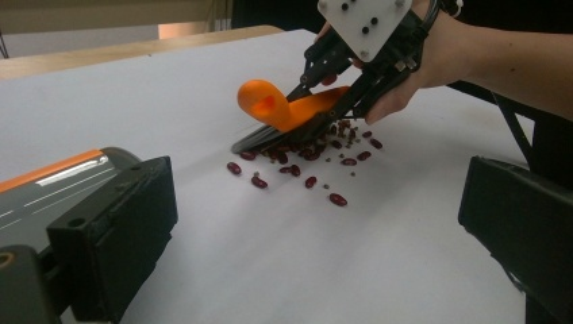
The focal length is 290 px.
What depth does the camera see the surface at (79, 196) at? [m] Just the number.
0.204
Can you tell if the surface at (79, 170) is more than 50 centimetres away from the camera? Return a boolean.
false
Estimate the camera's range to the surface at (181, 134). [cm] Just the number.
29.3
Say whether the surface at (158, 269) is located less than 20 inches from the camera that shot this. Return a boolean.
true
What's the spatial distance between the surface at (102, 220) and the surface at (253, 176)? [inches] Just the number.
8.0
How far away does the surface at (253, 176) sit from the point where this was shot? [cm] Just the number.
26.4
